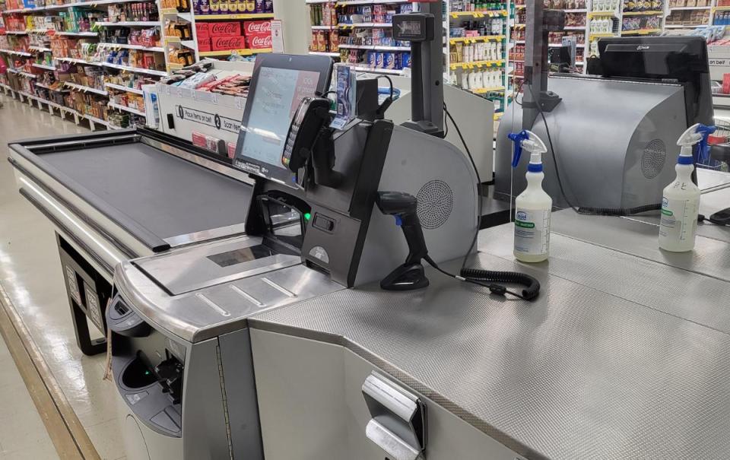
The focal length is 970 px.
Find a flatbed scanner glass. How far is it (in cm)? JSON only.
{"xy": [213, 264], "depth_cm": 225.9}
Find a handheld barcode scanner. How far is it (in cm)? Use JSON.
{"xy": [412, 238], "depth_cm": 208.0}
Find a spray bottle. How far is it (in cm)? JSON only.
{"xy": [532, 201], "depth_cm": 213.5}
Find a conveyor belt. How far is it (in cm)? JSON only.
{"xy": [152, 188], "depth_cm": 296.9}
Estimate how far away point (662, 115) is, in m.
2.508
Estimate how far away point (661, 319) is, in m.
1.898
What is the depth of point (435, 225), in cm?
217.3
